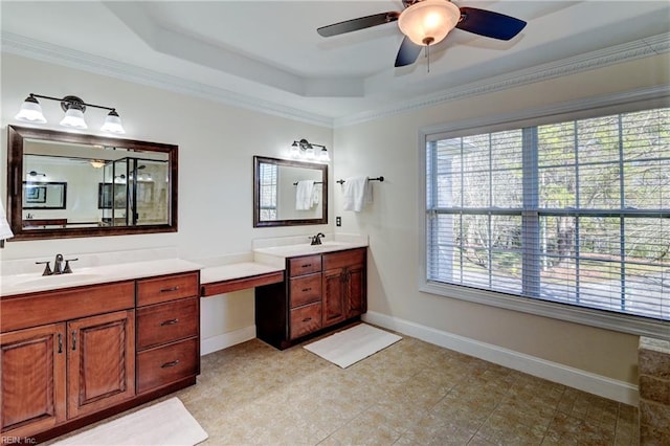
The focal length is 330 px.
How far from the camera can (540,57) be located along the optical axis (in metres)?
2.49

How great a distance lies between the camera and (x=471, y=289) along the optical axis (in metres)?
3.10

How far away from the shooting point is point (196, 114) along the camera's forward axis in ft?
10.1

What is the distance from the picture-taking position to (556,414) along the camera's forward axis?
7.28 feet

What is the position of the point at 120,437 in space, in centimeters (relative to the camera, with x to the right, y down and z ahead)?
(-128, 128, 197)

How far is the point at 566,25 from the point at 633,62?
57cm

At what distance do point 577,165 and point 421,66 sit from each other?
151 centimetres

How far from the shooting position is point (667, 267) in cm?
220

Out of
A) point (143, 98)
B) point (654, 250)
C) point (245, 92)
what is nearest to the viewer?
point (654, 250)

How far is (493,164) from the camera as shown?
297 centimetres

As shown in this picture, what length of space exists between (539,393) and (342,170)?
2975mm

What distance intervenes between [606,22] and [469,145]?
125cm

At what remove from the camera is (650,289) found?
7.42ft

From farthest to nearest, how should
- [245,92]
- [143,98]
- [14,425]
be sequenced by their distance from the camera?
[245,92] → [143,98] → [14,425]

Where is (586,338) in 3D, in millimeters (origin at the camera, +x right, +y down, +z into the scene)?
(1904, 875, 2496)

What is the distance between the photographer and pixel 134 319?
222 cm

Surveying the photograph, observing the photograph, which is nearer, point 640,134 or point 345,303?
point 640,134

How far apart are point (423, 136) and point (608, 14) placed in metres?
1.63

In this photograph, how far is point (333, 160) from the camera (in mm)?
4305

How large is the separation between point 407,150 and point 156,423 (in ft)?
10.4

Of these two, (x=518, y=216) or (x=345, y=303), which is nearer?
(x=518, y=216)

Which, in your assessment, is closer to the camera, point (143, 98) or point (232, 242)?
point (143, 98)

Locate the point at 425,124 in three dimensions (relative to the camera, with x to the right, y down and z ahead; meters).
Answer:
(0.93, -1.02, 3.40)
